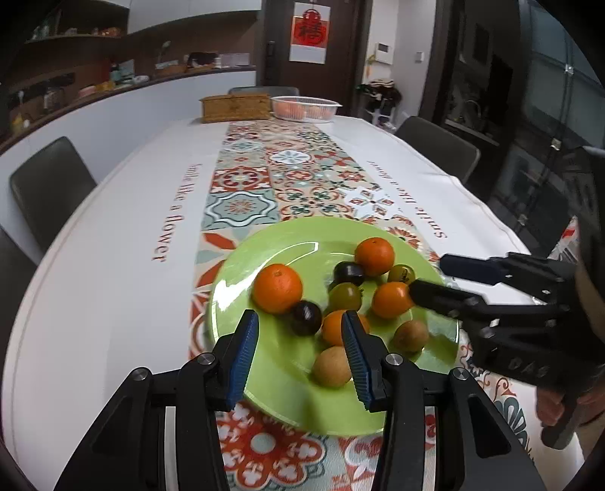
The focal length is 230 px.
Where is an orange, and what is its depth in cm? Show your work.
Position in the image: (278, 285)
Endpoints: (257, 304), (296, 272)
Span in pixels = sqrt((296 - 257)**2 + (304 - 272)**2) = 50 px
Real span ~ 3.9 cm
Depth = focal length * real span / span in pixels = 230 * 3.9 / 50 = 17.9 cm
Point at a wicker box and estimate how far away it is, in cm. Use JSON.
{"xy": [246, 106], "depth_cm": 68.5}
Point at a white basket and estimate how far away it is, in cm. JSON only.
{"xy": [293, 108], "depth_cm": 68.7}
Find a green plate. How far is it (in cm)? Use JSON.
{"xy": [280, 386], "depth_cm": 13.5}
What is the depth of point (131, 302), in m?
0.180
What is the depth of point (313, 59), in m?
1.559
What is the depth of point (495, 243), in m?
0.309
